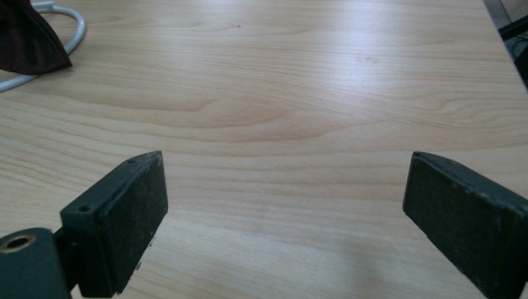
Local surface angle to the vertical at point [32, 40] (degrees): 35
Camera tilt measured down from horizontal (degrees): 53
